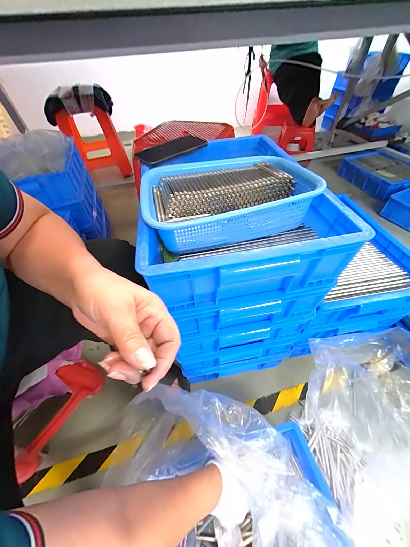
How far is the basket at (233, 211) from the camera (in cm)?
36.8
